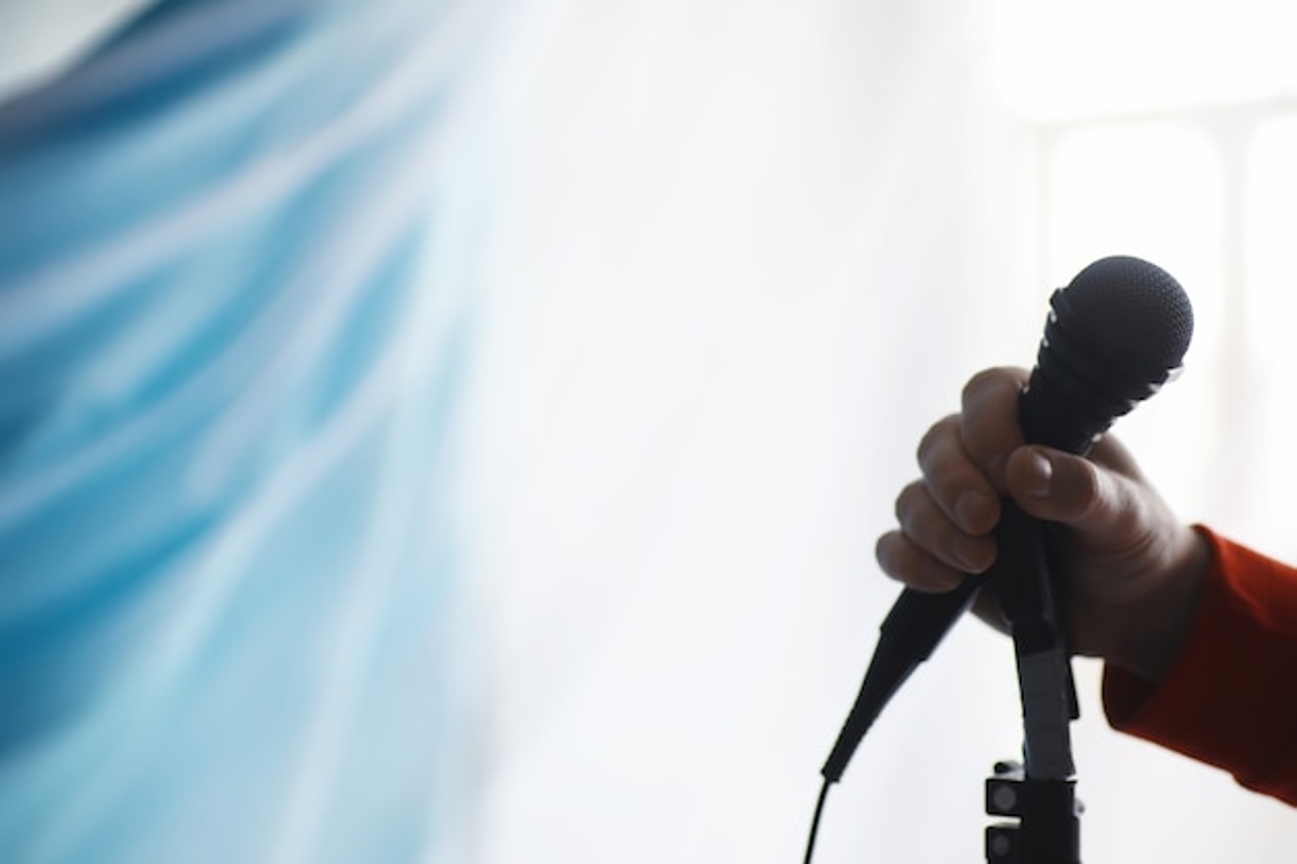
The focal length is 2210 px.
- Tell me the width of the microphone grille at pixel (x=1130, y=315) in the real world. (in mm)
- 50 mm
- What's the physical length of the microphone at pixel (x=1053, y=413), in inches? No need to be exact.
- 9 in
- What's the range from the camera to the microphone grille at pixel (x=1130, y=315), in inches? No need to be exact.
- 32 in
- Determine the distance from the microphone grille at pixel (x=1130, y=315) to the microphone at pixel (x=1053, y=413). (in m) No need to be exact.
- 0.05 m
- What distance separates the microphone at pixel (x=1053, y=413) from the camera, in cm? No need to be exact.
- 85 cm
